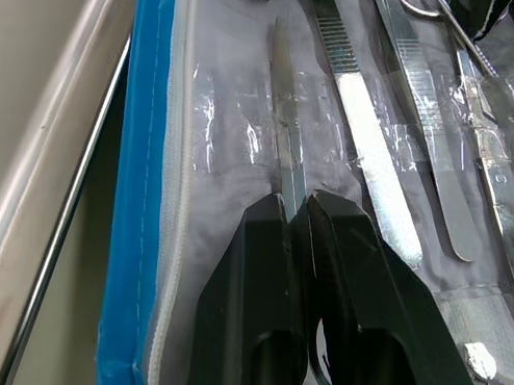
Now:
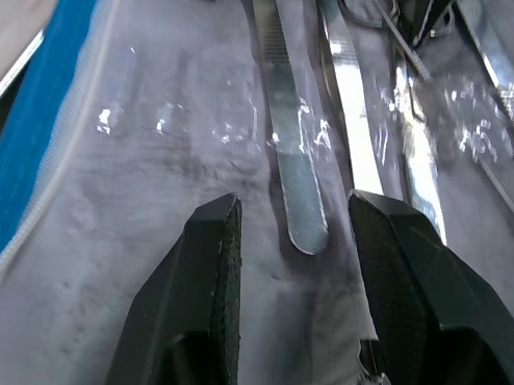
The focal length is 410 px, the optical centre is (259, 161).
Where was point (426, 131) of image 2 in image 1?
[497, 131]
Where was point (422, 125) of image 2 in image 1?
[493, 125]
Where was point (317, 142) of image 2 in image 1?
[399, 153]
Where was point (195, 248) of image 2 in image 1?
on the gripper
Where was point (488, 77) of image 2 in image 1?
out of view
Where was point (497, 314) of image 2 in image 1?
on the gripper
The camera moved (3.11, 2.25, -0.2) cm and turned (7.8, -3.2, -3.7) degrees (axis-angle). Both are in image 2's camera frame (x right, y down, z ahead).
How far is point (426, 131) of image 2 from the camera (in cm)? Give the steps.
Same point in image 1: (497, 131)
Lens distortion: small
Without the rotation = (497, 131) rotated by (-7.8, 3.2, 3.7) degrees = (529, 204)
Disparity in x = 529 - 426 = 103 px
Pixels from centre = 529 - 259 = 270 px
Depth = (focal length · move right - pixels from centre · move ahead) / disparity = (410 · 3.11 - 270 · (-0.2)) / 103 = (1275.1 - (-54)) / 103 = 1329.1 / 103 = 12.9 cm
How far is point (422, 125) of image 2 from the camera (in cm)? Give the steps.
Same point in image 1: (493, 125)
Lens distortion: small
Without the rotation = (493, 125) rotated by (-7.8, 3.2, 3.7) degrees = (524, 197)
Disparity in x = 524 - 422 = 102 px
Pixels from centre = 524 - 259 = 265 px
Depth = (focal length · move right - pixels from centre · move ahead) / disparity = (410 · 3.11 - 265 · (-0.2)) / 102 = (1275.1 - (-53)) / 102 = 1328.1 / 102 = 13.0 cm
